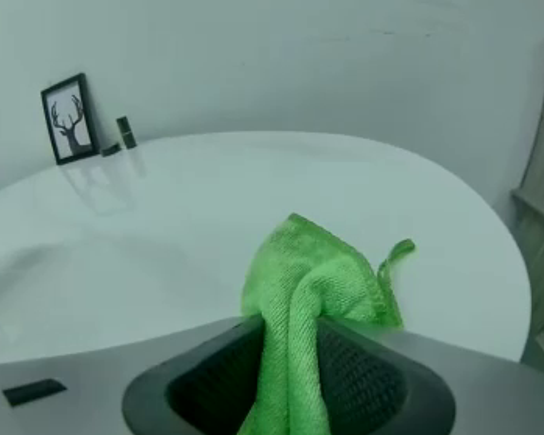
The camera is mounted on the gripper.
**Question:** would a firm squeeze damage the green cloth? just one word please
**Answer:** no

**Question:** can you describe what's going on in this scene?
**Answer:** a gripper is holding a green cloth over a white table with a rounded edge. toward the back left there's a small framed picture of a stag, with a couple of small dark objects next to it. the wall behind is plain and pale.

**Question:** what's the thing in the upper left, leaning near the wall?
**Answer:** a framed picture of a stag

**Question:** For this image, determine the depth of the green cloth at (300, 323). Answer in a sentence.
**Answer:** It's roughly 100 mm from the lens.

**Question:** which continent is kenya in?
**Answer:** kenya is in africa.

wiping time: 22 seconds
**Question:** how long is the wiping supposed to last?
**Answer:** the wiping should last 22 seconds.

